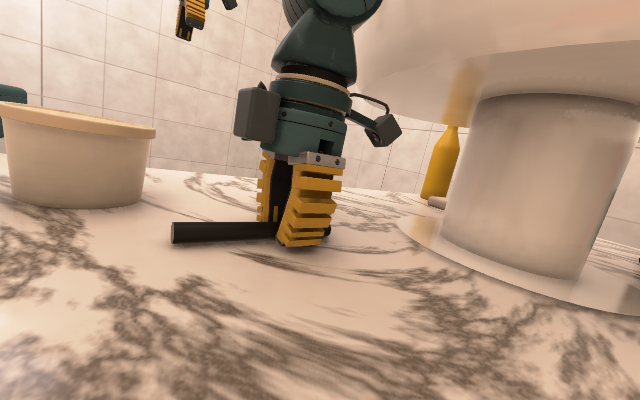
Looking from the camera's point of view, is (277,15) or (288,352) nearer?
(288,352)

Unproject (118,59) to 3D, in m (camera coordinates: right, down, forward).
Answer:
(-1.403, -0.978, 1.846)

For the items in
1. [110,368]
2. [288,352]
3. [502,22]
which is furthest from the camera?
[502,22]

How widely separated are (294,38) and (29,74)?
238.1cm

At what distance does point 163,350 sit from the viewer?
10.3 centimetres

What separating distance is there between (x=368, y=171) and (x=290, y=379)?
222.9 centimetres

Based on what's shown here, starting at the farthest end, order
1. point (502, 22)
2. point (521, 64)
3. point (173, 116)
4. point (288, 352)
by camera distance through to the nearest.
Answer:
point (173, 116) → point (521, 64) → point (502, 22) → point (288, 352)

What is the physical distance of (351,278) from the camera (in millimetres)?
194

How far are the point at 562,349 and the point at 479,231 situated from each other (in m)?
0.163

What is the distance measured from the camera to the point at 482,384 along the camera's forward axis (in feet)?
0.390

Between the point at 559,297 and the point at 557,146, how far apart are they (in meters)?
0.144

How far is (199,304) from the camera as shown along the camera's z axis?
0.436ft

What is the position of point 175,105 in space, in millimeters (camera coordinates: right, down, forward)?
(-1152, -753, 2113)

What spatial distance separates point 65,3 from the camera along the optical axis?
1637 mm

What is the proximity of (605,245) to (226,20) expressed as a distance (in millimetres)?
2616

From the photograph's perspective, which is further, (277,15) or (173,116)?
(277,15)

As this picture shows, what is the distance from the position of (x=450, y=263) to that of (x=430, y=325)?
13.4 centimetres

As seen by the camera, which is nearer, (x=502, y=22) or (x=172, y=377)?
(x=172, y=377)

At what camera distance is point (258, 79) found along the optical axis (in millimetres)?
2428

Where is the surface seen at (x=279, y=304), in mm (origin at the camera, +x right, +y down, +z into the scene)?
(-22, 58, 146)

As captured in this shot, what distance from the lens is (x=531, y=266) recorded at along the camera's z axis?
0.283m

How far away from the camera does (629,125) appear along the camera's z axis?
25.4 centimetres

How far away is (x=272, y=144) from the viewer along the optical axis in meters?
0.202
